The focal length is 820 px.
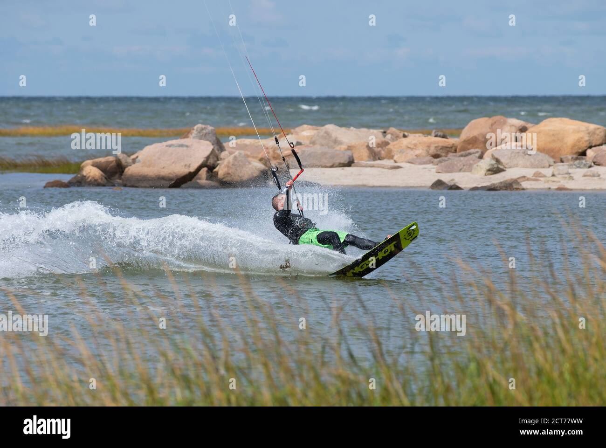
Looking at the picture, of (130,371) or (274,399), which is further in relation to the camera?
(130,371)

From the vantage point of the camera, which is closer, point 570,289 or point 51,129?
point 570,289

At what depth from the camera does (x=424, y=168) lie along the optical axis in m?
33.6

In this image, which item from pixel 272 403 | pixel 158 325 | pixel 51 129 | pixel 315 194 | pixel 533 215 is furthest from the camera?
pixel 51 129

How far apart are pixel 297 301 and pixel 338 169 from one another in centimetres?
2221

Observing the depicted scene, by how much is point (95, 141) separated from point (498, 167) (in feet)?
105

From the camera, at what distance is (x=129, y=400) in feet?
21.6

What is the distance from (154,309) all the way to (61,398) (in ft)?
13.8

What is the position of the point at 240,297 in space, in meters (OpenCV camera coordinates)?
(-0.92, 1.08, 12.02)

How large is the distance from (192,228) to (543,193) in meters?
16.4

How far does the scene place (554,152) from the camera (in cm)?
3466

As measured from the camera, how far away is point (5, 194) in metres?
28.8

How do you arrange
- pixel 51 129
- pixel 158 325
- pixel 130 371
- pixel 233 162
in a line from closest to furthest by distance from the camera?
pixel 130 371 → pixel 158 325 → pixel 233 162 → pixel 51 129

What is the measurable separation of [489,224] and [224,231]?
794 centimetres

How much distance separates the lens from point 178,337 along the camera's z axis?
376 inches

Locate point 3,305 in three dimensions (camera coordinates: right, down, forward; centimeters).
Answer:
(-428, 116, 1174)

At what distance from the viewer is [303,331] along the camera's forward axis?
32.0 feet

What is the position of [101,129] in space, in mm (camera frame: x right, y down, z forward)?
(-17163, -8075, 70062)

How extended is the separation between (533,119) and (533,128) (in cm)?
4511

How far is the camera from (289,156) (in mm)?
34438

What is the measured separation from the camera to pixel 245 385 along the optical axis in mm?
7535

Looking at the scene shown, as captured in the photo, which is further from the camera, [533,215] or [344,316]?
[533,215]

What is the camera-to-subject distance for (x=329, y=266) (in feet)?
44.9
